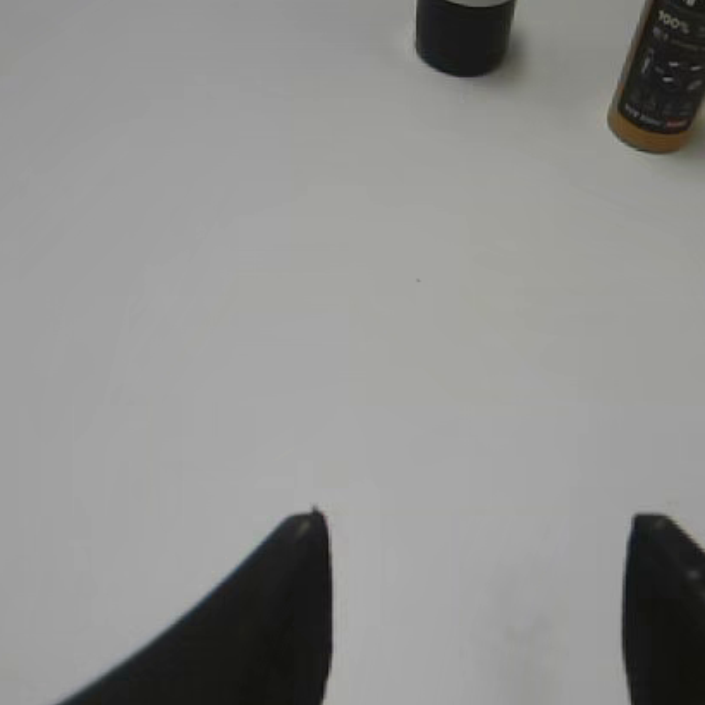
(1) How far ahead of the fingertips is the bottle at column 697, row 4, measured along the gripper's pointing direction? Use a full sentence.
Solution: In the pointing direction, the distance still to close between the jaws and the bottle at column 697, row 4 is 37.2 centimetres.
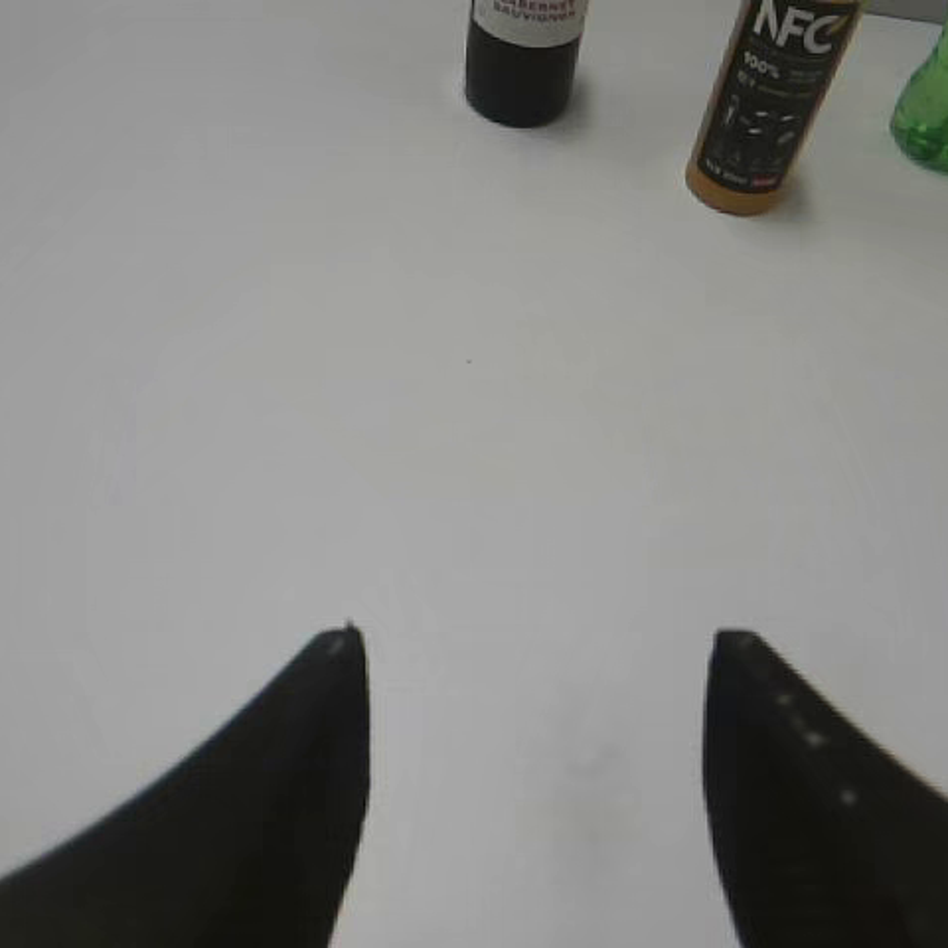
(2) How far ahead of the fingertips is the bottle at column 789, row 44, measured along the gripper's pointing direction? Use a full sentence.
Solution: In the pointing direction, the distance still to close between the jaws and the bottle at column 789, row 44 is 37.2 centimetres.
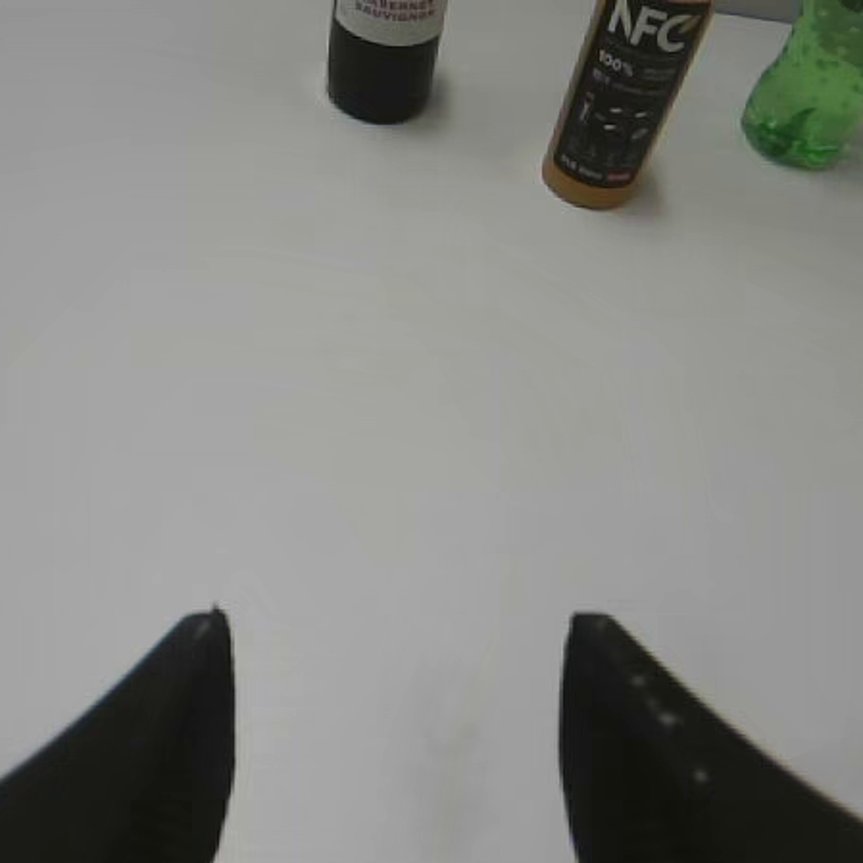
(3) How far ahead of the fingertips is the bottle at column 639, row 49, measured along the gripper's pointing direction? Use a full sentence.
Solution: In the pointing direction, the distance still to close between the jaws and the bottle at column 639, row 49 is 37.3 centimetres.
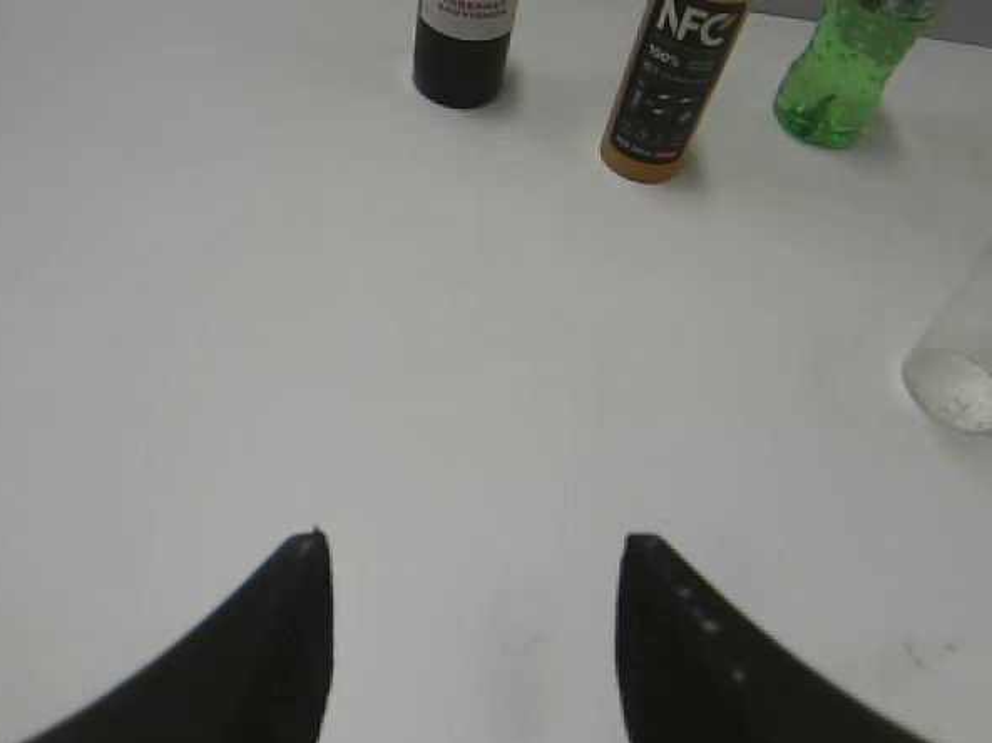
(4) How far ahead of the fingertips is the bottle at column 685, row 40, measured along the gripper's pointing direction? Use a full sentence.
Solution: In the pointing direction, the distance still to close between the jaws and the bottle at column 685, row 40 is 37.4 centimetres.
